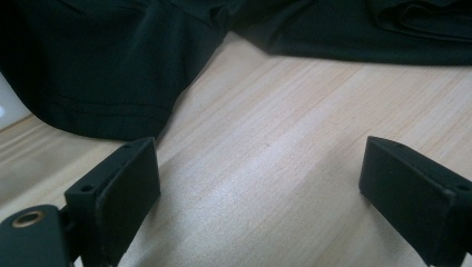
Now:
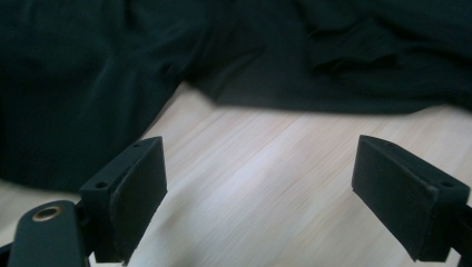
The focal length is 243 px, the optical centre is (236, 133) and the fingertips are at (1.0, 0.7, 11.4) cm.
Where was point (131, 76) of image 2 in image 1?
[177, 20]
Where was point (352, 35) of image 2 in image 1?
out of view
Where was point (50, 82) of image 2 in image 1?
[92, 28]
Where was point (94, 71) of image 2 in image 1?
[136, 16]
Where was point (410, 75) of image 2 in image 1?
out of view
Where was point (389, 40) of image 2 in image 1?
out of view
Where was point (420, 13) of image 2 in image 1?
out of view
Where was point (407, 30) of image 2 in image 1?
out of view
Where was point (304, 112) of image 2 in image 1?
[367, 62]
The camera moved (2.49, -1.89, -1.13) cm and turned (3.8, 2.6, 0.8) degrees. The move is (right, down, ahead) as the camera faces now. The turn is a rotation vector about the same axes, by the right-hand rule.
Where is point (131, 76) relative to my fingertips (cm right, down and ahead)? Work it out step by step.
Same point in image 1: (177, 20)
Lens distortion: small
Corrected for the turn = (177, 20) rotated by (-3.8, -2.6, -0.8) degrees = (166, 39)
Disparity in y = 39 - 76 = -37 px
Pixels from centre = 39 - 133 = -94 px
Depth = (focal length · move down - pixels from centre · move ahead) / disparity = (243 · (-1.89) - (-94) · (-1.13)) / (-37) = (-459.27 - 106.22) / (-37) = -565.49 / (-37) = 15.3 cm
Right of the camera = (x - centre x) · depth / focal length = (131 - 236) · 15.3 / 243 = -6.6 cm
Down from the camera = (y - centre y) · depth / focal length = (76 - 133) · 15.3 / 243 = -3.6 cm
Offset = (right, down, depth) - fingertips = (-6.6, -3.6, 15.3) - (1.0, 0.7, 11.4) = (-7.6, -4.3, 3.9) cm
Between the fingers? no
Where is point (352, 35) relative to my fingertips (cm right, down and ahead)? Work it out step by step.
Same point in image 1: out of view, so can't triangulate
Depth by eye ≈ 18.3 cm
Right of the camera ≈ 8.9 cm
Down from the camera ≈ -7.5 cm
Offset = (right, down, depth) - fingertips = (8.9, -7.5, 18.3) - (1.0, 0.7, 11.4) = (7.9, -8.2, 6.9) cm
Between the fingers? no
